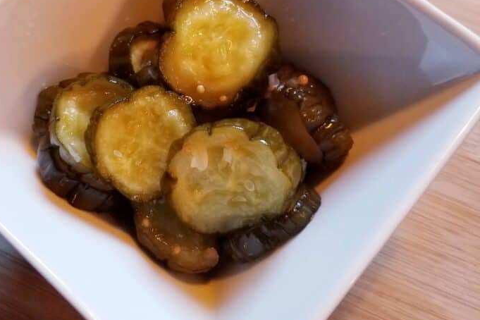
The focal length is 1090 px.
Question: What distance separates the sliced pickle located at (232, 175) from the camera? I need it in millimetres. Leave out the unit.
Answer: 292

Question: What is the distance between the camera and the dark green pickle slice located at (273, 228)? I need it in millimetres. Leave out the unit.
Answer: 297

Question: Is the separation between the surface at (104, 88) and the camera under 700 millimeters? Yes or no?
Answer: Yes

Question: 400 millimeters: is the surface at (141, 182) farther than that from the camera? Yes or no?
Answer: No

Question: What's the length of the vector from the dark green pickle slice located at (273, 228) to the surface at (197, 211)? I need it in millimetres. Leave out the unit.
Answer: 21

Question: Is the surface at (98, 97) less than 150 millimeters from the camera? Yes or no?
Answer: No

